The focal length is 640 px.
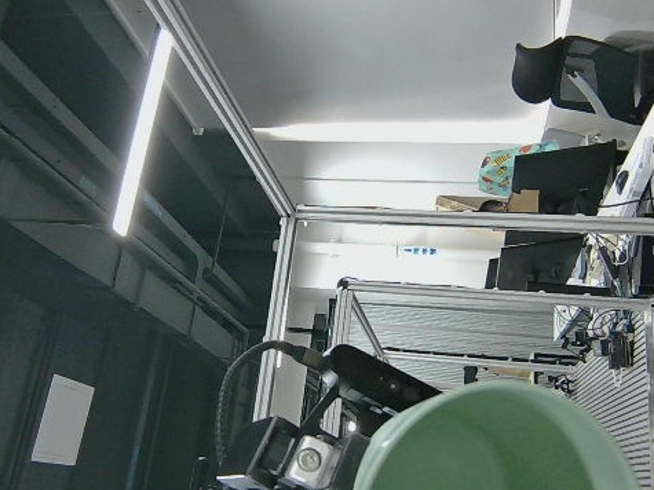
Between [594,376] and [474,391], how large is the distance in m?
2.582

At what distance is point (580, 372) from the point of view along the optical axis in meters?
2.759

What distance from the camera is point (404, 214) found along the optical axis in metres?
1.474

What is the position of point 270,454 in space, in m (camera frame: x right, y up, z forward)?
(-0.023, -0.086, 0.257)

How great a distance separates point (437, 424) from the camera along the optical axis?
21.2 cm

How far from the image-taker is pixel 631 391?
195.7 cm

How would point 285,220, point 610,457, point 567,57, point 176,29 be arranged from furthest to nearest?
point 567,57
point 285,220
point 176,29
point 610,457

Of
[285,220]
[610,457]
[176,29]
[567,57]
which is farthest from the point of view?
[567,57]

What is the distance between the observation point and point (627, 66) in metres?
2.725

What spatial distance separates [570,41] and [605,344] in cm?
136.1

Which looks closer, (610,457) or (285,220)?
(610,457)

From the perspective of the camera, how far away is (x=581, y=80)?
291.4 cm

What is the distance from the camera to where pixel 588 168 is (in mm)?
2129

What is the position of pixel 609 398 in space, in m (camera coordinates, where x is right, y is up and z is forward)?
(0.990, -0.539, 2.234)

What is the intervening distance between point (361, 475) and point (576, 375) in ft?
9.574

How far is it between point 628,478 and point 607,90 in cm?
304.7

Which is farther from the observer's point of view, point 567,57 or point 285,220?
point 567,57

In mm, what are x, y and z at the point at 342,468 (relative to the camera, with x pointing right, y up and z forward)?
(5, -79, 224)

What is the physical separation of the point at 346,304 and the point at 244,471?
1806 millimetres

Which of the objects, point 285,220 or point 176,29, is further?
point 285,220

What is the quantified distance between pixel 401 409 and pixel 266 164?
3.092ft

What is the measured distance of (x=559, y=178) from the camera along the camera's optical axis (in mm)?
2158

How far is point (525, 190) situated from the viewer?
2196 mm
